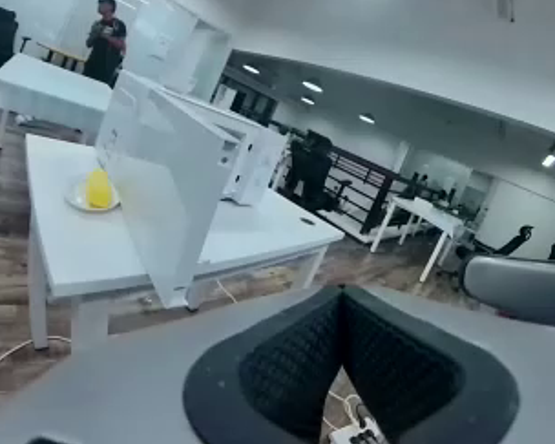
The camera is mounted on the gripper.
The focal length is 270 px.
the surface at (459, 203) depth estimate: 434.9 centimeters
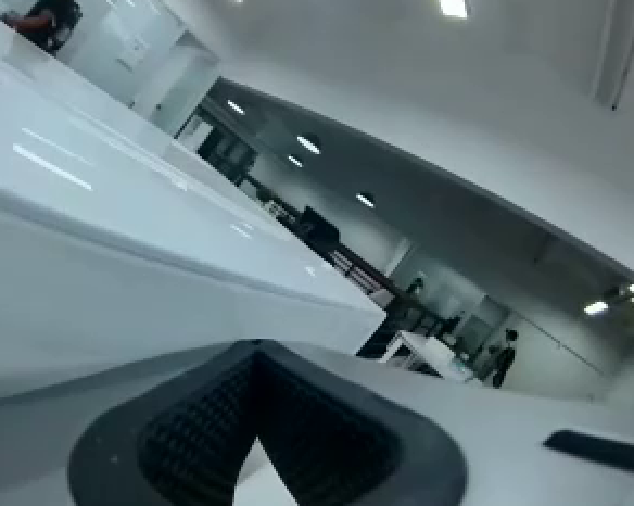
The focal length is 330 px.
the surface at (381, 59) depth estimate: 343.8 centimeters
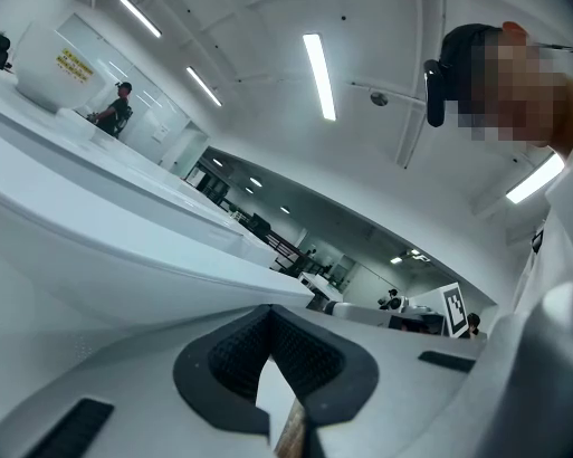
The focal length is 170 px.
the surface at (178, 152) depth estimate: 431.8 centimeters
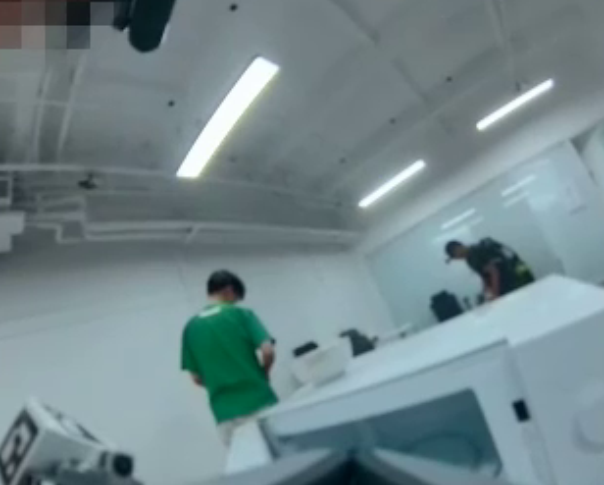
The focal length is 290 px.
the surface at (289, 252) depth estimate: 499.0 centimeters
